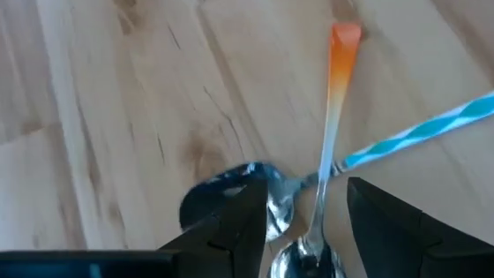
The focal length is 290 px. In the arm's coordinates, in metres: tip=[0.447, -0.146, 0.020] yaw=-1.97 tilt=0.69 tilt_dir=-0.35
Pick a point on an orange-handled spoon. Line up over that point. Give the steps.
Orange-handled spoon: at (328, 148)
Spot straight below the gripper: (308, 202)
Offset right in the picture ≈ 0.011 m
Offset up in the picture ≈ 0.026 m
Picture right, in the arm's axes = (cos(yaw), sin(yaw)) = (cos(-1.97), sin(-1.97)) = (-0.389, -0.921)
Picture up, in the arm's axes = (-sin(yaw), cos(yaw)) = (0.921, -0.389)
Move = offset right × picture right + offset up × picture up = 0.011 × (-0.389, -0.921) + 0.026 × (0.921, -0.389) = (0.020, -0.020) m
New position = tip + move = (0.447, -0.146) + (0.020, -0.020) = (0.467, -0.166) m
Length of the move = √(0.020² + (-0.020)²) = 0.028 m
Already lined up (within 0.02 m)? 0.028 ≥ 0.02, so no
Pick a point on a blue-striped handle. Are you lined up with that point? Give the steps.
Blue-striped handle: at (441, 125)
Spot straight below the gripper: (308, 202)
Offset right in the picture ≈ 0.065 m
Offset up in the picture ≈ 0.036 m
Picture right, in the arm's axes = (cos(yaw), sin(yaw)) = (cos(-1.97), sin(-1.97)) = (-0.389, -0.921)
Picture up, in the arm's axes = (-sin(yaw), cos(yaw)) = (0.921, -0.389)
Move = offset right × picture right + offset up × picture up = 0.065 × (-0.389, -0.921) + 0.036 × (0.921, -0.389) = (0.008, -0.074) m
New position = tip + move = (0.447, -0.146) + (0.008, -0.074) = (0.455, -0.220) m
Length of the move = √(0.008² + (-0.074)²) = 0.074 m
Lined up (within 0.02 m)? 0.074 ≥ 0.02, so no
